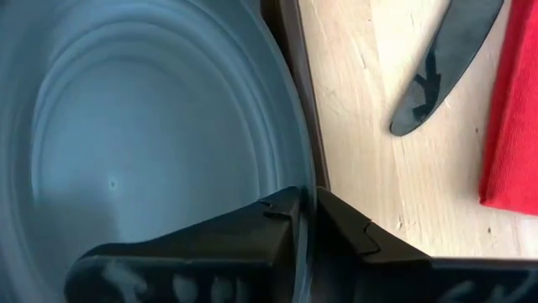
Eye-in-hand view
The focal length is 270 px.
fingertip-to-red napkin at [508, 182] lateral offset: Right by 9.5 cm.
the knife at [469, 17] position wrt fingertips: Right by 8.2 cm, up by 7.2 cm, forward by 4.3 cm.
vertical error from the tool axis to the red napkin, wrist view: Up by 0.3 cm.
